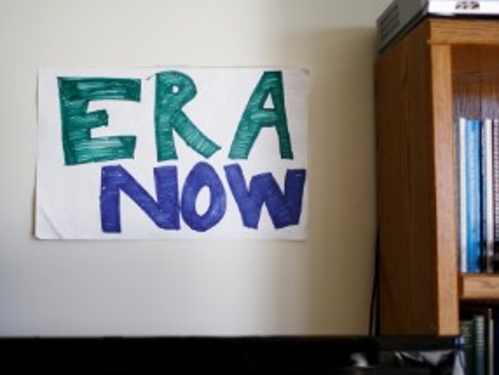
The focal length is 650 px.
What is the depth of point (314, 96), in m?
1.32
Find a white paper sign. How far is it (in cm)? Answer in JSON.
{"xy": [171, 152], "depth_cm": 130.4}
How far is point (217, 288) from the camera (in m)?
1.31
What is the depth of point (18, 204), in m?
1.31
